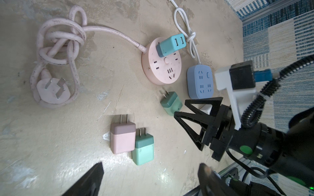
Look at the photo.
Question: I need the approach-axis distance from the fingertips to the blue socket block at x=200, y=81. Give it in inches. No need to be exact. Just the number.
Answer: 9

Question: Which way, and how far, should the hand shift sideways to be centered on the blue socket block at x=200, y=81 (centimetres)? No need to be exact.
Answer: right by 15

